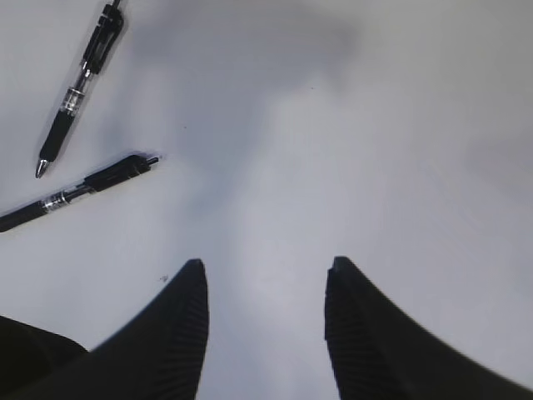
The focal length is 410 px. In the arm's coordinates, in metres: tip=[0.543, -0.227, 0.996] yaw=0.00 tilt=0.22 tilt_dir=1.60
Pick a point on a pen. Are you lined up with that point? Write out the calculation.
Pen: pixel (110, 25)
Spot straight below the gripper: (260, 164)
Offset right in the image ≈ -0.109 m
Offset up in the image ≈ 0.102 m
Image right, in the arm's axes = (cos(yaw), sin(yaw)) = (cos(0.00), sin(0.00)) = (1.000, 0.000)
Image up, in the arm's axes = (-sin(yaw), cos(yaw)) = (0.000, 1.000)
Move = offset right * image right + offset up * image up = -0.109 * (1.000, 0.000) + 0.102 * (0.000, 1.000) = (-0.109, 0.102) m
New position = tip + move = (0.543, -0.227) + (-0.109, 0.102) = (0.434, -0.125) m
Distance to move = sqrt((-0.109)^2 + 0.102^2) = 0.149 m
Lined up (within 0.02 m)? 0.149 >= 0.02, so no
